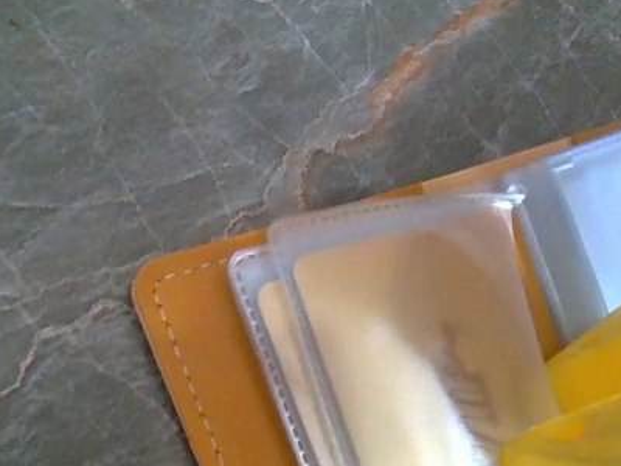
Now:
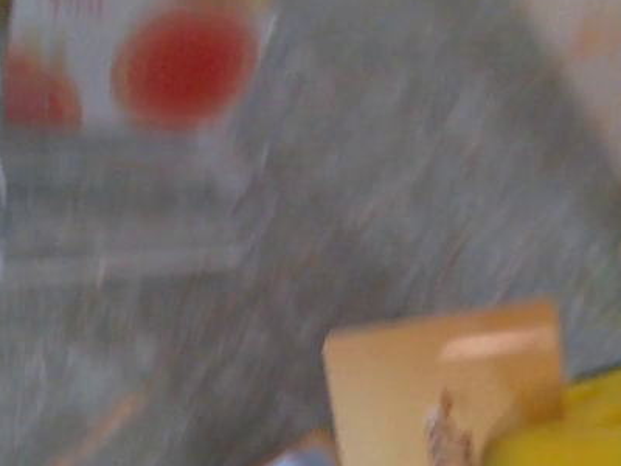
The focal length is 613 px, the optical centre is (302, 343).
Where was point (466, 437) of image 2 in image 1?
moved
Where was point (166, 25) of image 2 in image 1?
out of view
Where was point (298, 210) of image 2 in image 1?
out of view
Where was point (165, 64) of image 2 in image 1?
out of view
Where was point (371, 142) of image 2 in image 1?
out of view
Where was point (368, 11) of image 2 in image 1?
out of view
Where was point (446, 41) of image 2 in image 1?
out of view
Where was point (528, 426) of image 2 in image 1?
moved
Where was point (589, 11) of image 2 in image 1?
out of view
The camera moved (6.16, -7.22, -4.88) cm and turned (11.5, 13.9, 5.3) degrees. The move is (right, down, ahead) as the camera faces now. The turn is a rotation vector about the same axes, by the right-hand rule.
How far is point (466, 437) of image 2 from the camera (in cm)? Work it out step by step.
In image 1: it moved, so can't triangulate
Depth ≈ 14.5 cm
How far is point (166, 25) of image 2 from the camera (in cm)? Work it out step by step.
In image 1: out of view, so can't triangulate
Depth ≈ 19.1 cm
